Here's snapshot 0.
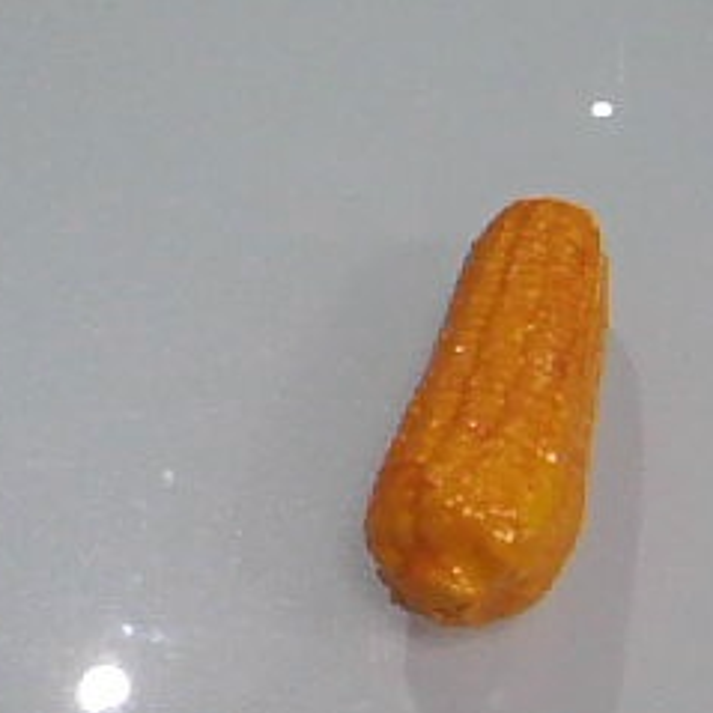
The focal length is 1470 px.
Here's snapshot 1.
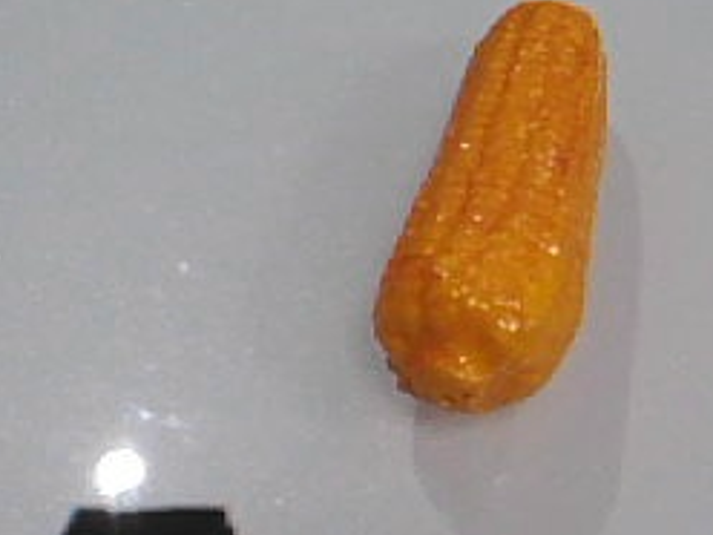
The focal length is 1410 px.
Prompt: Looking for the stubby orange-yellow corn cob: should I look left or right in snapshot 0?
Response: right

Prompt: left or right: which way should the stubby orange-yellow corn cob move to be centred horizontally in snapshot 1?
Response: left

